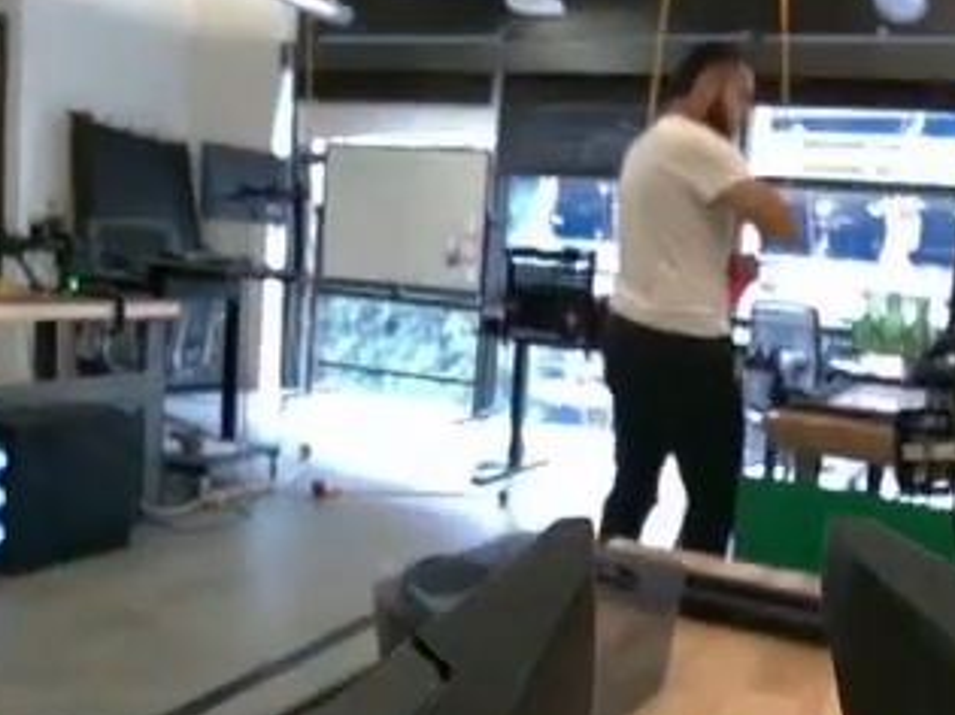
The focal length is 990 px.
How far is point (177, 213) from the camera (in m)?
4.10
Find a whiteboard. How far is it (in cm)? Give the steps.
Location: (404, 210)
Edge pixels: (398, 283), (409, 150)
Apparent size = sqrt((409 - 398)^2 + (283 - 150)^2) = 133 px
Real size ≈ 70.3 cm
Distance from the camera = focal length * real size / apparent size = 990 * 70.3 / 133 = 523.3 cm
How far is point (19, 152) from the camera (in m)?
4.11
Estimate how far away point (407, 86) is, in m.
5.30
